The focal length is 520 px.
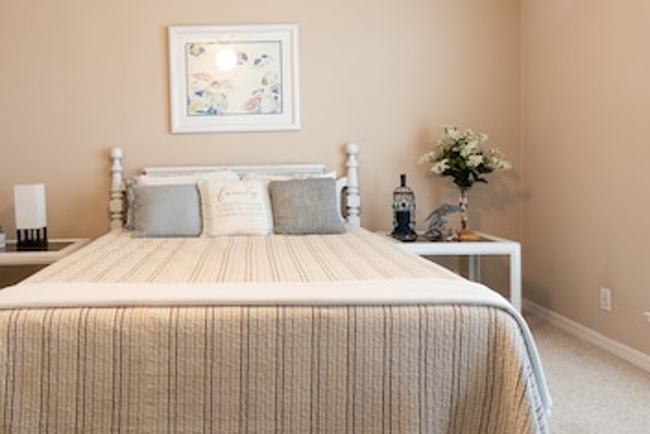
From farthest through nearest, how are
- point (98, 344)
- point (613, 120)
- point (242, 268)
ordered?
point (613, 120), point (242, 268), point (98, 344)

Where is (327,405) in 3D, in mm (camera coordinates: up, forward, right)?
(-516, 1543, -8)

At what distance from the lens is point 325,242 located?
8.95 ft

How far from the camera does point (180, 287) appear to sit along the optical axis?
161 centimetres

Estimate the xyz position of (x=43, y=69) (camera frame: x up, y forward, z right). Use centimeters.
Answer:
(100, 323, -192)

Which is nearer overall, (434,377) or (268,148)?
(434,377)

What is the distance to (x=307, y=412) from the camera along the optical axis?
60.4 inches

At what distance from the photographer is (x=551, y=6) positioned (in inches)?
136

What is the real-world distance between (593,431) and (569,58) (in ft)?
6.79

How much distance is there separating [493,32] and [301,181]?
1759 mm

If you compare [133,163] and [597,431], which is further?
[133,163]

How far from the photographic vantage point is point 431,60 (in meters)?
3.68

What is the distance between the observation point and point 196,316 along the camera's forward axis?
4.87 ft

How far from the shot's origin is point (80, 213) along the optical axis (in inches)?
134

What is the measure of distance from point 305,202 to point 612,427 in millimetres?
1664

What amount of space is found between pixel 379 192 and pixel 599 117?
4.34 feet

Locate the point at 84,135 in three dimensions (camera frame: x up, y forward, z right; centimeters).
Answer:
(55, 332, -165)

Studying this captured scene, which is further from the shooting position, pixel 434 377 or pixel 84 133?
pixel 84 133

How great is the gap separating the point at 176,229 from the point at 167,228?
0.05 m

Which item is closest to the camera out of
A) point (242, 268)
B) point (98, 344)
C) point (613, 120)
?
point (98, 344)

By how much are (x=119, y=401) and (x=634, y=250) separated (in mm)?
2621

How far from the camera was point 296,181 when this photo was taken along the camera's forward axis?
315cm

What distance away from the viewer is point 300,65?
3.51 meters
